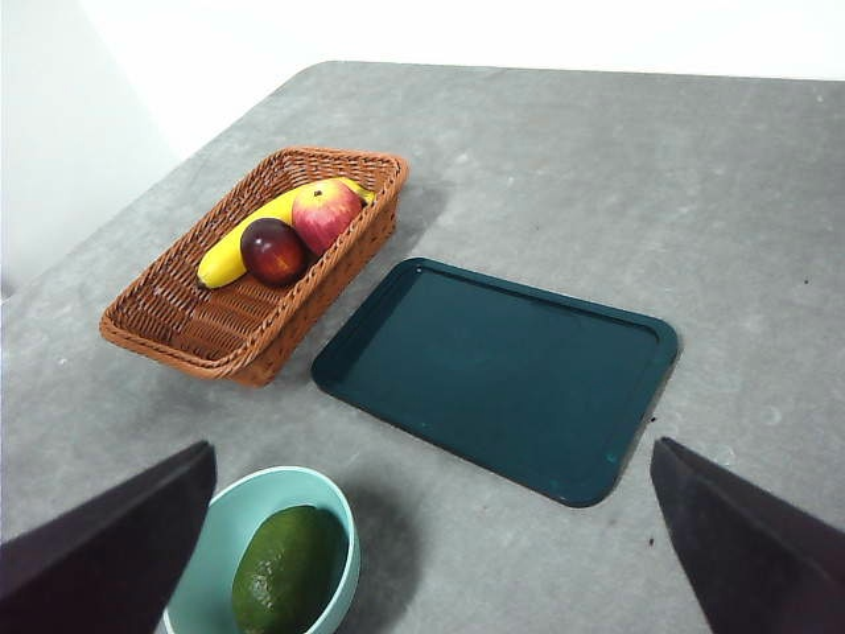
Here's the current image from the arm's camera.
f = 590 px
Carrying the teal bowl seen at (201, 601) to the tray seen at (530, 382) means a horizontal move to the right in the frame.
The vertical direction in the image that takes the gripper toward the teal bowl seen at (201, 601) is down.
the on-screen vertical direction for getting the tray seen at (530, 382) to the teal bowl seen at (201, 601) is down
